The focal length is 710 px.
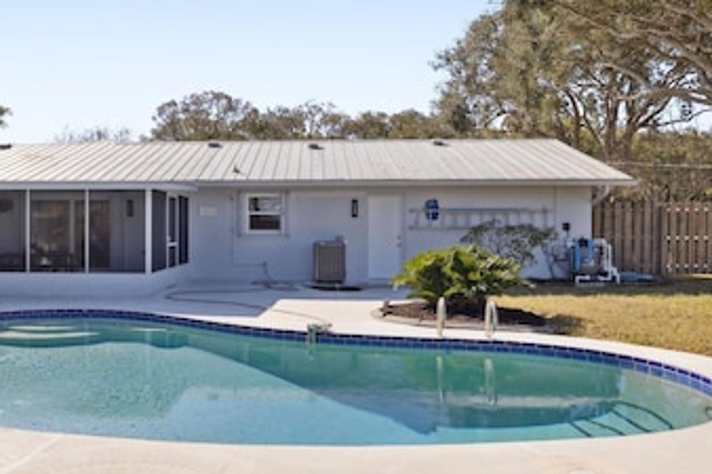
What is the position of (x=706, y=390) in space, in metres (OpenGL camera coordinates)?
(2.99, -1.33, -6.69)

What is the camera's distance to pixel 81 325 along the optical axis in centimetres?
991

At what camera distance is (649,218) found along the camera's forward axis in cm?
1655

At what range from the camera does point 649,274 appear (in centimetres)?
1625

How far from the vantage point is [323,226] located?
14988 mm

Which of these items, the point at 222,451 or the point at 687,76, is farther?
the point at 687,76

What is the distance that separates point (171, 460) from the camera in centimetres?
392

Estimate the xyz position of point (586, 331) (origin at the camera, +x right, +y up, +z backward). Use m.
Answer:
(2.76, -1.16, -9.21)

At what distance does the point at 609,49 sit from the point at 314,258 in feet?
45.5

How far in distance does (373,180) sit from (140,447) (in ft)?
34.2

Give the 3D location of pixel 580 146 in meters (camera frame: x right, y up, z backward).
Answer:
(9.59, 3.99, -32.75)

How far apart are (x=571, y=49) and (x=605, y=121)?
6240 millimetres

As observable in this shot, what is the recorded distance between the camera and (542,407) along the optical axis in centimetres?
667

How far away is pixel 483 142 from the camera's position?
18.2m

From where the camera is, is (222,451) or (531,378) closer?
(222,451)

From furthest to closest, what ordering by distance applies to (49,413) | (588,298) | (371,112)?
(371,112)
(588,298)
(49,413)

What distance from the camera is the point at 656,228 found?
1659cm

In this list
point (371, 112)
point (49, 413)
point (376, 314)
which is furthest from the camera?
point (371, 112)

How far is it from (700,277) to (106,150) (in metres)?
13.1

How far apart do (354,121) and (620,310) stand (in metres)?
25.8

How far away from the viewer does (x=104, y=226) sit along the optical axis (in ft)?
40.2

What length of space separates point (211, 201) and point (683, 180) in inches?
987
